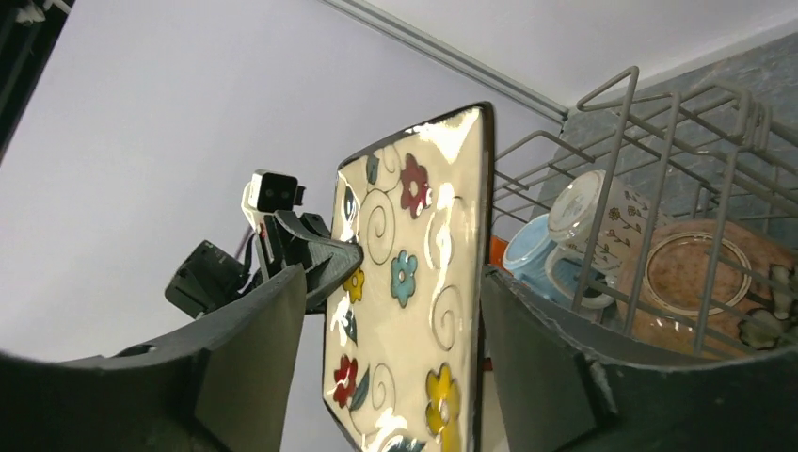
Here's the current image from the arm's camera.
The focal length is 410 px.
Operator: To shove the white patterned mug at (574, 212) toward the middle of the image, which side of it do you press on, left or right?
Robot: right
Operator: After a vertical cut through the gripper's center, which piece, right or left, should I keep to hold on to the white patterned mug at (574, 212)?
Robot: right
